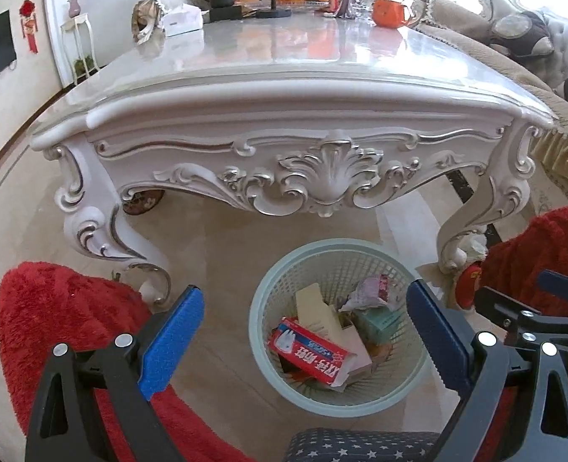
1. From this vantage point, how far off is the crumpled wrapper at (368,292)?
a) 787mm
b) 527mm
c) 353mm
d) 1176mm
c)
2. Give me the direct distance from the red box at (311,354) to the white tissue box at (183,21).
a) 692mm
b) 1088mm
a)
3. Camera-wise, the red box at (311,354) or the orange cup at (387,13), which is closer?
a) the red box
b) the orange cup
a)
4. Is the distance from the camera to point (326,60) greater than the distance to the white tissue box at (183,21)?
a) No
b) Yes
a)
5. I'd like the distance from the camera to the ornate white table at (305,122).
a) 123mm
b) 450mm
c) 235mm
c)
